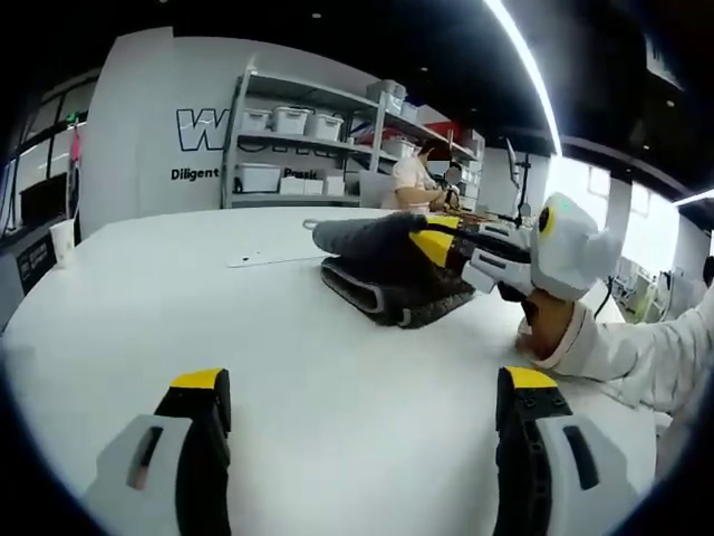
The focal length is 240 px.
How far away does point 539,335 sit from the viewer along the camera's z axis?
0.547 ft

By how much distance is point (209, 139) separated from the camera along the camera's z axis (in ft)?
5.847

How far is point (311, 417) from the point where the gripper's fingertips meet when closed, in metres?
0.049

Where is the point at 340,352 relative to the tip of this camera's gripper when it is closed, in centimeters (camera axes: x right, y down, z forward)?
(-1.4, 1.9, 6.0)

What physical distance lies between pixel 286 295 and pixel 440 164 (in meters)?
1.655

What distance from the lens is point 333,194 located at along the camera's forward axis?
257.0 cm

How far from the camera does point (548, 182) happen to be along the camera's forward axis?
4318 mm

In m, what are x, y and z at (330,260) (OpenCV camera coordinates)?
(-0.042, -0.010, 0.319)

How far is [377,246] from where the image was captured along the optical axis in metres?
0.247

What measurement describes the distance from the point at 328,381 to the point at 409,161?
5.183ft

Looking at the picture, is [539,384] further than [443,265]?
No

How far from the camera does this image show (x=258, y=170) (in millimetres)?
1924

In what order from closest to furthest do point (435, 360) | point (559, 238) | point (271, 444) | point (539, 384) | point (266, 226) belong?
point (539, 384) < point (271, 444) < point (559, 238) < point (435, 360) < point (266, 226)

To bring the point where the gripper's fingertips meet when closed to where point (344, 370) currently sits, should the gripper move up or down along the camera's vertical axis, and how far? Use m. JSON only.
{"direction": "down", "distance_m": 0.027}

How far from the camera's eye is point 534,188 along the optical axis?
4.662m

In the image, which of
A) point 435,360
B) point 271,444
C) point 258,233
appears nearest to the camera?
point 271,444

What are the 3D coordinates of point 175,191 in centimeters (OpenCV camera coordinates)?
(-189.0, -77.6, 175.1)

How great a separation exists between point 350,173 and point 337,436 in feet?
10.192

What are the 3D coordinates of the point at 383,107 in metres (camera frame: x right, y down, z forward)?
(0.248, -1.811, 2.220)

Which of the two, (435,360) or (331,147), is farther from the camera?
(331,147)

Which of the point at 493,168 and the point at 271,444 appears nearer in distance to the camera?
the point at 271,444

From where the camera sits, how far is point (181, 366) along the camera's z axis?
0.127 m

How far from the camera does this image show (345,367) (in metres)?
0.168

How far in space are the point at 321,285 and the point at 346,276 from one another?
46mm

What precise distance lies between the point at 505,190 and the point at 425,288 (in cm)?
645.6

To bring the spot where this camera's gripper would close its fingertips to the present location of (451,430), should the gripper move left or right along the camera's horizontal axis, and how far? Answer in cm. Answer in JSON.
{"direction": "right", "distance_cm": 6.0}

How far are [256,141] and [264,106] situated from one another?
42.1cm
